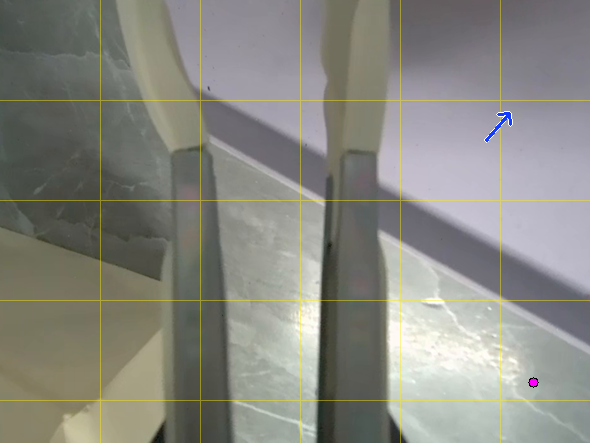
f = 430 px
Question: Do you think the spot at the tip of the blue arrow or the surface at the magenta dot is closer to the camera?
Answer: the spot at the tip of the blue arrow

